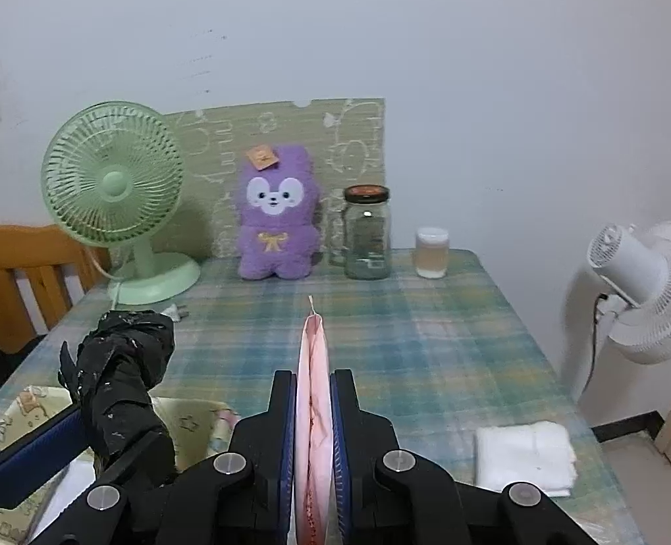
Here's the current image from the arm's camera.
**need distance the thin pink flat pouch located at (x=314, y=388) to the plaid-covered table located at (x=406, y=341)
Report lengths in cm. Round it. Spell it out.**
Forty-one centimetres.

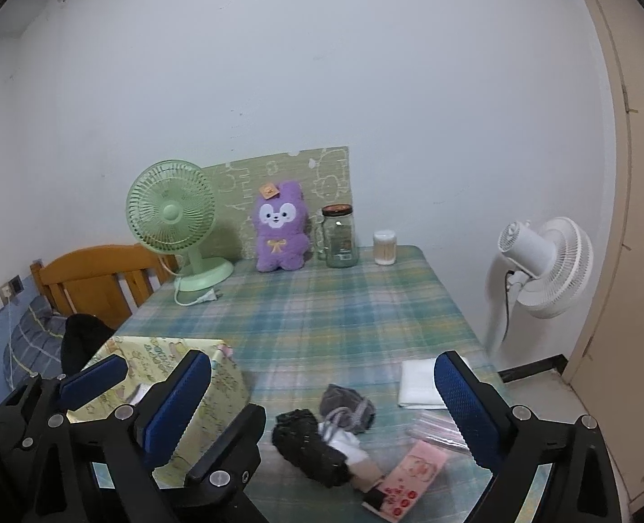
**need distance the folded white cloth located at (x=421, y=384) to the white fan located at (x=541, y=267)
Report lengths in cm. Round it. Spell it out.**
Fifty-four centimetres.

